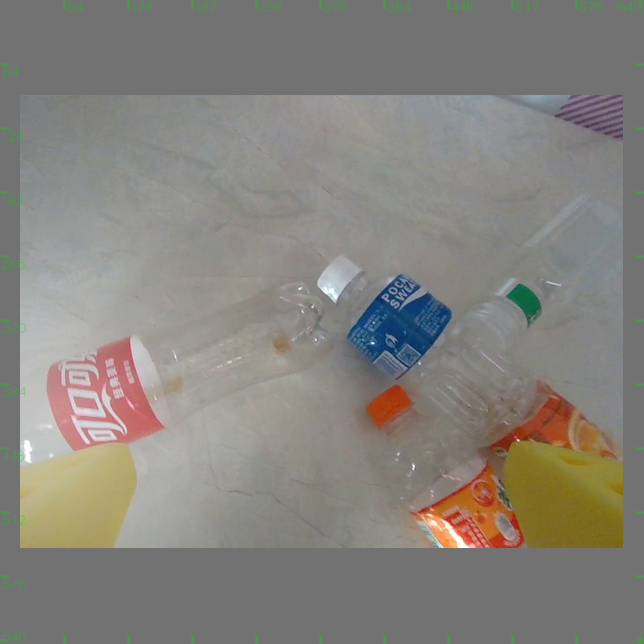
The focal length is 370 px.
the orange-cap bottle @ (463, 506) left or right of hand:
right
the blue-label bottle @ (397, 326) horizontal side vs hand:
right
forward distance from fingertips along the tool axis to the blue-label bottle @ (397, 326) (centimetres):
14.3
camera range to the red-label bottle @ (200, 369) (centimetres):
27.0
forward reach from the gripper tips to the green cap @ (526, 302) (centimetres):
18.2
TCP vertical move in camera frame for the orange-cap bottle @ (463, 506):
down
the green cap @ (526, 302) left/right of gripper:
right
